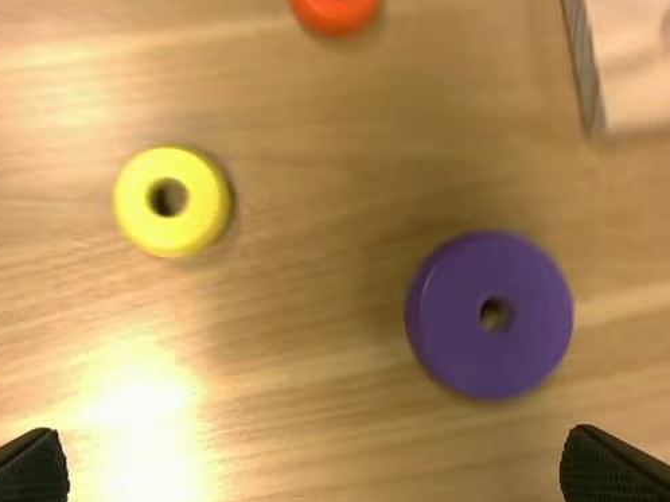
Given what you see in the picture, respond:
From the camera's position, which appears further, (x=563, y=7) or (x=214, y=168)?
(x=563, y=7)

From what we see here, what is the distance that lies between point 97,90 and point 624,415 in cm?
29.4

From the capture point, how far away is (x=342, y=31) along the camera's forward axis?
0.244 meters

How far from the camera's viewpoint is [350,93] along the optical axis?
25.2 cm

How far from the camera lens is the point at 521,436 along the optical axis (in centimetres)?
25.2

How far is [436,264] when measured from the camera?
234 mm

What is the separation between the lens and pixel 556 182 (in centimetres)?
26.4

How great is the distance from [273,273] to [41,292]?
0.103m

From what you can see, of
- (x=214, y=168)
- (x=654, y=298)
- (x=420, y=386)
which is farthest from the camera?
(x=654, y=298)

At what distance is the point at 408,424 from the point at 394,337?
0.136ft

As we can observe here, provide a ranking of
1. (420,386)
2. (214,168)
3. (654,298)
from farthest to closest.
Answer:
(654,298) > (420,386) > (214,168)

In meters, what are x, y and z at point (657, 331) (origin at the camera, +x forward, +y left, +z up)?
(0.266, -0.160, -0.040)

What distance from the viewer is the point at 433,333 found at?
0.230 m

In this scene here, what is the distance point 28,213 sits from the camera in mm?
226

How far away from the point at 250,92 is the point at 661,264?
218mm

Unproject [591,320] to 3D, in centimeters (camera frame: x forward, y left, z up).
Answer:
(26.2, -12.5, -3.5)

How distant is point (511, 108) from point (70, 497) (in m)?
0.273

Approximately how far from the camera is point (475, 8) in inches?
10.40

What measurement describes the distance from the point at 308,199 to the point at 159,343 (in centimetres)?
9.4

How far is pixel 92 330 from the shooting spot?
8.93 inches

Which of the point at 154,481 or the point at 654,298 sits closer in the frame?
the point at 154,481

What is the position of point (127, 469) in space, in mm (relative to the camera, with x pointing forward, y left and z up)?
(225, 92, -97)
